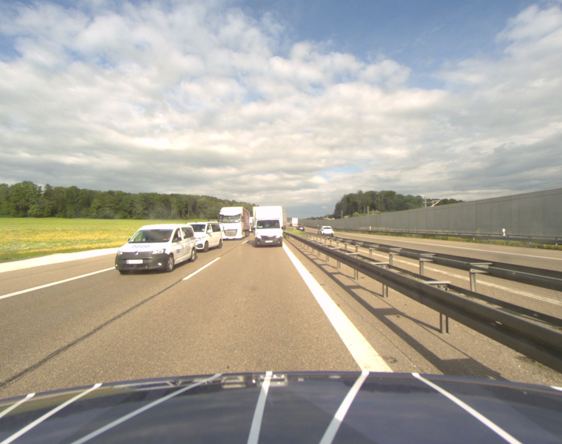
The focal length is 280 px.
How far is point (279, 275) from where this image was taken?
9491 millimetres

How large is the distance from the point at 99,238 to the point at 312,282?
5783 cm

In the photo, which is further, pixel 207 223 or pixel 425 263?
pixel 207 223

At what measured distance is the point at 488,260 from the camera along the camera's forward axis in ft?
44.1

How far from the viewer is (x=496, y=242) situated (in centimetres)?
2652

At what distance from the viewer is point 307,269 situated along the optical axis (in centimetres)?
1057

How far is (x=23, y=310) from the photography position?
232 inches

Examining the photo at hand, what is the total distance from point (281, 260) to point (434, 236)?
1140 inches

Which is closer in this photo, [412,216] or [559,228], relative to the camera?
[559,228]

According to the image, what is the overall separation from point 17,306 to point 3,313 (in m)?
0.65

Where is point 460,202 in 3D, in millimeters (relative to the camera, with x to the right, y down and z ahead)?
(22837, -2431, 37602)

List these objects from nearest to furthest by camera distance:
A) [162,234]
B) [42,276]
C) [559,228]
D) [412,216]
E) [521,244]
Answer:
[42,276] < [162,234] < [521,244] < [559,228] < [412,216]

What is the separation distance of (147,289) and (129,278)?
8.09 ft

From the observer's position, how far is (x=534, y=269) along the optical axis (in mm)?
10980

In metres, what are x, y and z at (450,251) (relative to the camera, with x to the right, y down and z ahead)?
(10.68, 1.86, 18.54)

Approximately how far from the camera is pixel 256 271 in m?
10.5

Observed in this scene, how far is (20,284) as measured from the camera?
880 cm

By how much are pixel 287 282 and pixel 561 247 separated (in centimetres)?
2294

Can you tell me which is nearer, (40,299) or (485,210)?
(40,299)

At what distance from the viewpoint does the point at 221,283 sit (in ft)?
27.1

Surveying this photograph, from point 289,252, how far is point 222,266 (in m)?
6.16

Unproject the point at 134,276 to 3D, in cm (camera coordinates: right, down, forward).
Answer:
(-529, 196, 997)

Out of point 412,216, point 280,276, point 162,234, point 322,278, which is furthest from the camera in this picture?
point 412,216
